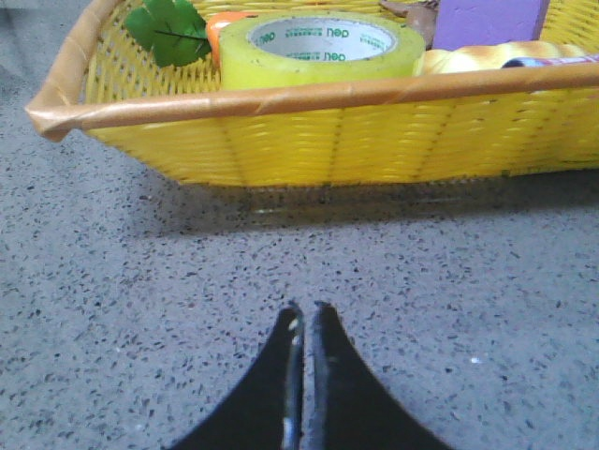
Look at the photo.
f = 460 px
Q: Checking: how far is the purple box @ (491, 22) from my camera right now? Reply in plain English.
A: The depth of the purple box @ (491, 22) is 29.4 centimeters.
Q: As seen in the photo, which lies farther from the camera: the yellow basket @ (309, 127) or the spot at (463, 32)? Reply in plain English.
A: From the camera's viewpoint, the farther of the yellow basket @ (309, 127) and the spot at (463, 32) is the spot at (463, 32).
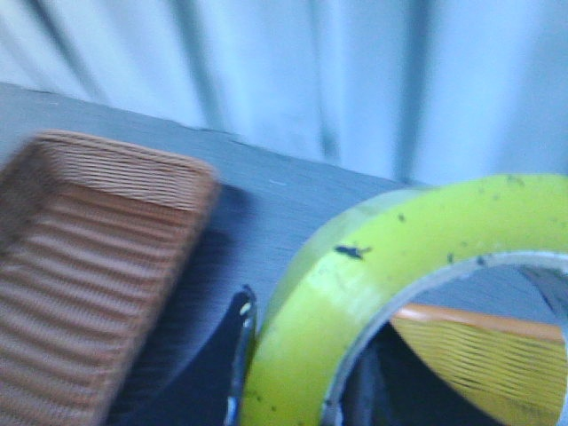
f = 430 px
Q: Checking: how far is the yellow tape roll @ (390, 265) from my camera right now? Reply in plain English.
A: The depth of the yellow tape roll @ (390, 265) is 7.1 centimeters.
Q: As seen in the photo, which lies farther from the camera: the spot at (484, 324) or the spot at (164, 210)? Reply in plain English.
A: From the camera's viewpoint, the farther of the spot at (484, 324) and the spot at (164, 210) is the spot at (164, 210).
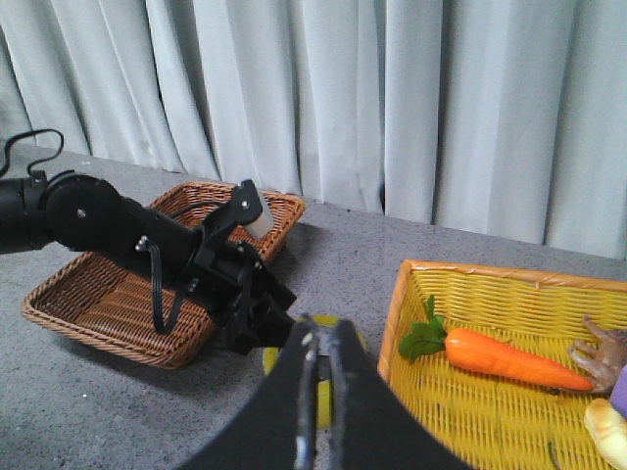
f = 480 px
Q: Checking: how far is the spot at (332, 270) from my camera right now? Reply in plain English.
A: The depth of the spot at (332, 270) is 68.6 centimeters.
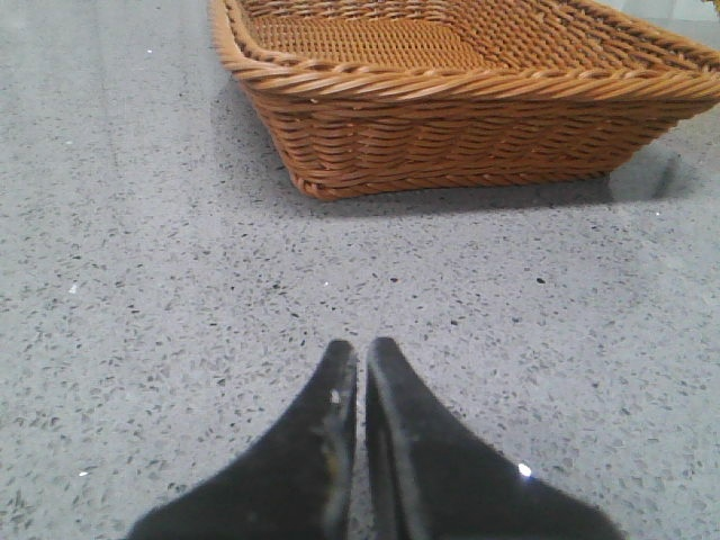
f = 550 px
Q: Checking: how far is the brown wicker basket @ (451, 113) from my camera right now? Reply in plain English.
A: The depth of the brown wicker basket @ (451, 113) is 21.3 centimeters.
